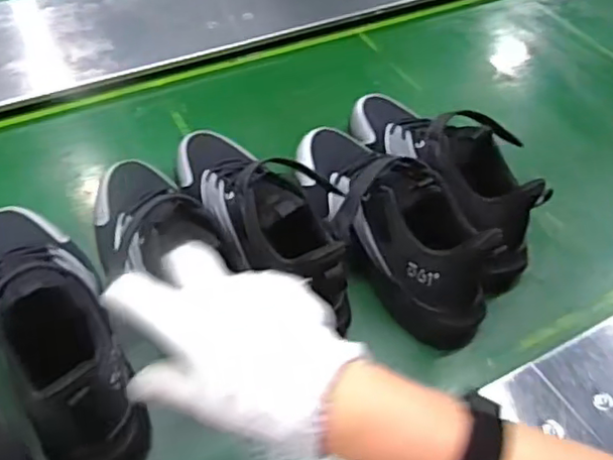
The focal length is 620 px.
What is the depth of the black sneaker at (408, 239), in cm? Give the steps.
Edge pixels: (304, 136), (484, 317)
Real size across the view: about 26.1 cm
Size in the image = sqrt((484 - 304)^2 + (317 - 136)^2) = 255 px
Distance = focal length * real size / size in the image = 620 * 26.1 / 255 = 63.5 cm
